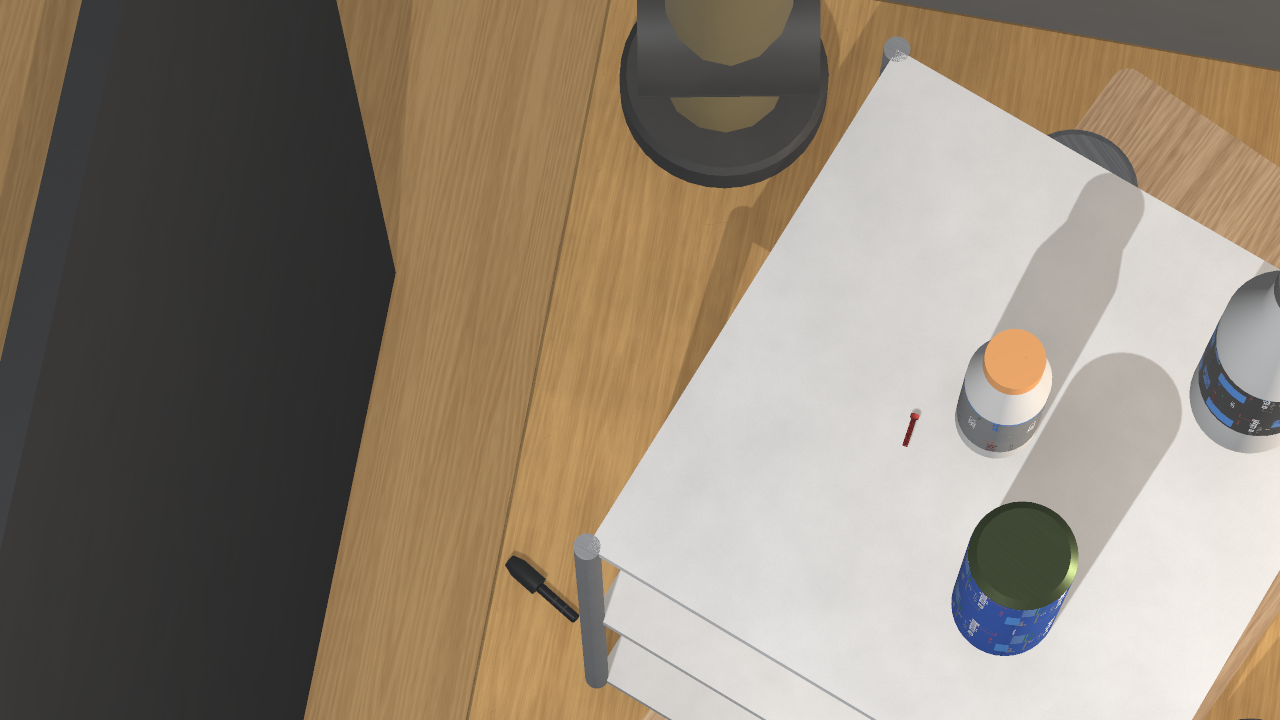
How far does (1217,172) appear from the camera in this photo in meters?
2.759

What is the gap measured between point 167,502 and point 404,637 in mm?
989

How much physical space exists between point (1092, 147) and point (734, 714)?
0.393m

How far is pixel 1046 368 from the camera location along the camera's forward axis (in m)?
2.226

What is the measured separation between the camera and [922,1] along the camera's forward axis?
349.7cm

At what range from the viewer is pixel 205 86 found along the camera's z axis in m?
2.533

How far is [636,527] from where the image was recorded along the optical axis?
231.0 centimetres

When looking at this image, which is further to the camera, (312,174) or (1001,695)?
(312,174)

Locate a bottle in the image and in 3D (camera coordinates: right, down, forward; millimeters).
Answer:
(1003, 394), at (177, 17, 2213)

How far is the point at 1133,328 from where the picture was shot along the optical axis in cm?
233.4

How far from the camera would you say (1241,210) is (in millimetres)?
2754

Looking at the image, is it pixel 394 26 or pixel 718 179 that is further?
pixel 394 26

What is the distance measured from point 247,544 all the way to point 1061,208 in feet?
2.954

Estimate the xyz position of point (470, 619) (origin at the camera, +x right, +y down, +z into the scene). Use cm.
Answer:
(-13.6, 20.9, 365.3)

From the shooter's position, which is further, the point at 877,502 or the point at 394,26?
the point at 394,26

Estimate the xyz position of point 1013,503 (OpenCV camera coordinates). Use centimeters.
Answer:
(17.9, 6.9, 217.9)

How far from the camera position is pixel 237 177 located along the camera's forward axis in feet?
8.928

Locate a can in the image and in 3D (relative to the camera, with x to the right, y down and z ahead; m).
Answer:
(1014,578), at (0.178, 0.104, 2.167)

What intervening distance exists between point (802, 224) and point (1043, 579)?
0.898ft
